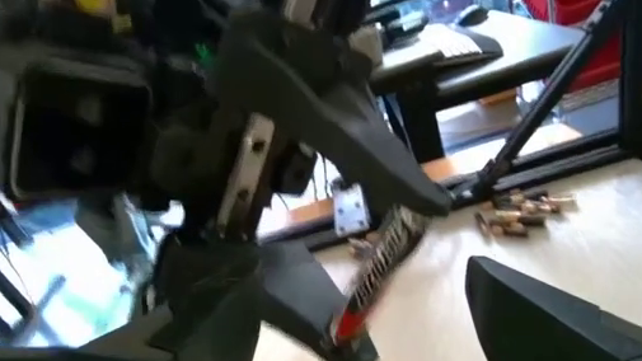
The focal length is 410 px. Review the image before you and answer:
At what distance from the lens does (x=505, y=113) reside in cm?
255.4

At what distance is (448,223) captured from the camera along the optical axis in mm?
587

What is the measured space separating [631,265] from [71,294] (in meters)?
2.93

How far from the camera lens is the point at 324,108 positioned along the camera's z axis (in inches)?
4.55

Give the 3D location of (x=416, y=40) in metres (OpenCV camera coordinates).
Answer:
(0.225, -0.331, 0.995)

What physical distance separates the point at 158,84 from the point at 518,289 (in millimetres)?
134

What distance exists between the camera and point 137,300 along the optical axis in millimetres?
159

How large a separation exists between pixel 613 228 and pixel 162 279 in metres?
0.52

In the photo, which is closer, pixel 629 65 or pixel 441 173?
pixel 629 65

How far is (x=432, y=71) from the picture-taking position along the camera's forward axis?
92.2 cm

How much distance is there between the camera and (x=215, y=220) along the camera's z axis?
16.2 centimetres

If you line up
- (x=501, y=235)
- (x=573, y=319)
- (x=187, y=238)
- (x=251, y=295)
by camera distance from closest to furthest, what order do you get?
(x=573, y=319) → (x=251, y=295) → (x=187, y=238) → (x=501, y=235)

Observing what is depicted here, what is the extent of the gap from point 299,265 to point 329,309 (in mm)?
27

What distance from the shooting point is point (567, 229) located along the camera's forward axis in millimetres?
498

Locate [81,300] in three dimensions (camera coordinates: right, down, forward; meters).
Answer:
(-1.463, 0.735, 2.447)

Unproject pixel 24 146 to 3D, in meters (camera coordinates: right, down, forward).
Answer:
(-0.090, -0.010, 0.123)

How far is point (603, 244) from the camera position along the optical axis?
1.510 ft

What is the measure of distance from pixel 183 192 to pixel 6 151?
0.06m

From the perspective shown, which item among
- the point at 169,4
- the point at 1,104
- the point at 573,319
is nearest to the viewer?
the point at 573,319

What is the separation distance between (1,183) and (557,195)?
60.7 cm

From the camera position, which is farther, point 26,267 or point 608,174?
point 26,267

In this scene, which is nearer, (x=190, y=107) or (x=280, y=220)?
(x=190, y=107)

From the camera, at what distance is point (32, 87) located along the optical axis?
4.71 inches
